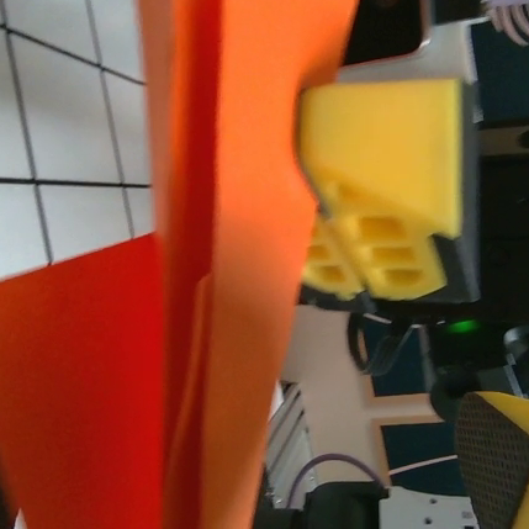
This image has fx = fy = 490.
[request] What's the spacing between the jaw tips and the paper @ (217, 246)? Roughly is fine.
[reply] 0.04m.
